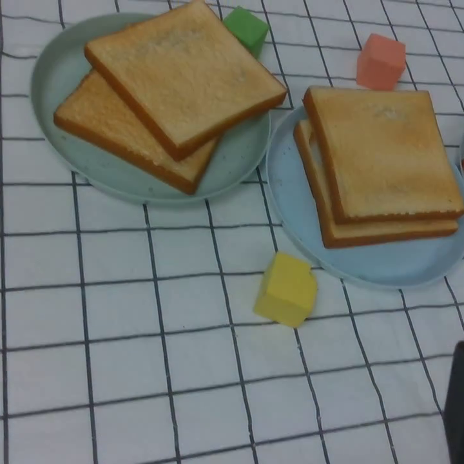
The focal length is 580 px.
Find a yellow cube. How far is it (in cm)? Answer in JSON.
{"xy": [287, 298], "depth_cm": 39.3}
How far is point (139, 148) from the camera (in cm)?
43.4
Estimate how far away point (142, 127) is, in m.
0.443
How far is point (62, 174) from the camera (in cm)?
42.5
